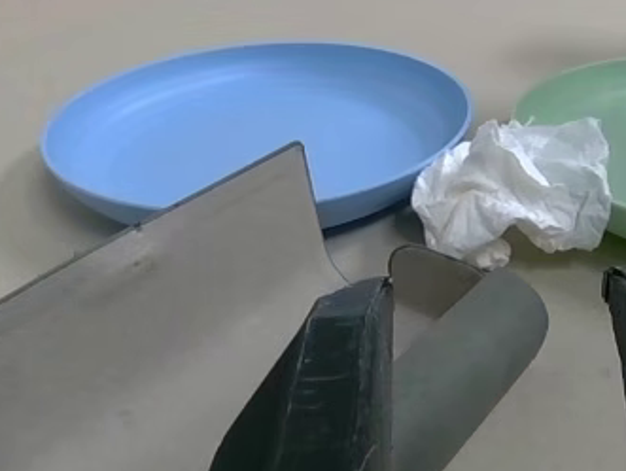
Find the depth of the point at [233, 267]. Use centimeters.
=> 22.7 cm.
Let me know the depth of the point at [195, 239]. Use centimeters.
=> 21.0 cm.
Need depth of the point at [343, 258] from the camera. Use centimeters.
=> 28.1 cm.
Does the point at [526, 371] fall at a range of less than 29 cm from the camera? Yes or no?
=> Yes.
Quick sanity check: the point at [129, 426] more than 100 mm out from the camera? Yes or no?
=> Yes.
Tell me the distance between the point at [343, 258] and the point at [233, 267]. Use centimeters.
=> 6.4 cm.
